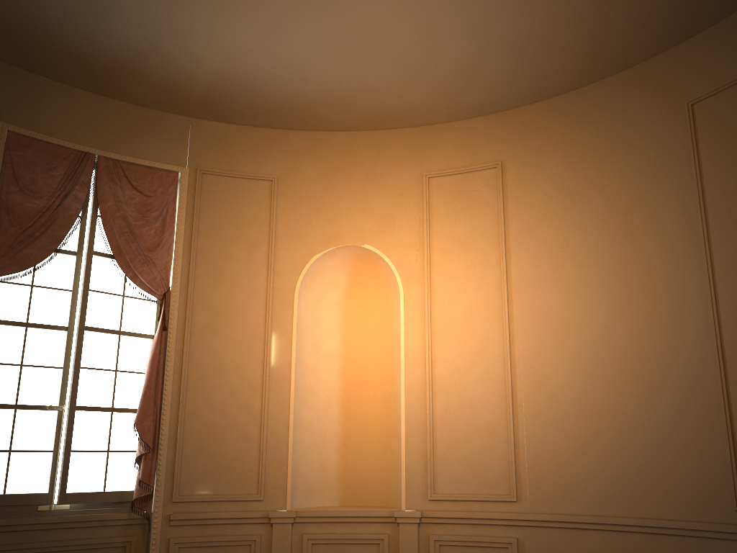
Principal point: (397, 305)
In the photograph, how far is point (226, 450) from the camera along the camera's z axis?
5170 millimetres

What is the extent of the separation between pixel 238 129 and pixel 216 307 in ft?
5.49

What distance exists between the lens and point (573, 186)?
5.14 meters

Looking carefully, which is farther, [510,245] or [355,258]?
[355,258]

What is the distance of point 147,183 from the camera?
5416mm

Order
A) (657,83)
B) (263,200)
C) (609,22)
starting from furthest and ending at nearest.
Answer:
1. (263,200)
2. (657,83)
3. (609,22)

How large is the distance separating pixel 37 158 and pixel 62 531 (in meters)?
2.83

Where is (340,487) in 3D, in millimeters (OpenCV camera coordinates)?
(-511, 1598, 5634)

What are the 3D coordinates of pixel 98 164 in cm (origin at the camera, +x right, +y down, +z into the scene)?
(-246, -116, 524)

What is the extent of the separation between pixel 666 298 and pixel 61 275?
462 centimetres

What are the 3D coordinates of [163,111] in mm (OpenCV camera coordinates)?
(-2062, -1708, 5600)

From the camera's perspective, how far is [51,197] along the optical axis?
4930mm

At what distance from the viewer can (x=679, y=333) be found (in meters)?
4.39

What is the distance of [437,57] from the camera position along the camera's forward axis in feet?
16.0

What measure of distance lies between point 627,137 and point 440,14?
1.72 meters

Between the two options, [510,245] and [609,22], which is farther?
[510,245]

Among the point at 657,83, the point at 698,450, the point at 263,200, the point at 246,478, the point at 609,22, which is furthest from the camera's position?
the point at 263,200

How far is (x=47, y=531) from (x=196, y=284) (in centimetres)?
216

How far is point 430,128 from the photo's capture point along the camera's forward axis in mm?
5837

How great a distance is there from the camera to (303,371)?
562 centimetres

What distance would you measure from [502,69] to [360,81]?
3.72 ft

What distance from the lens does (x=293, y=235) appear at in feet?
18.7

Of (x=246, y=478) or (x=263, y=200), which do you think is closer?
(x=246, y=478)
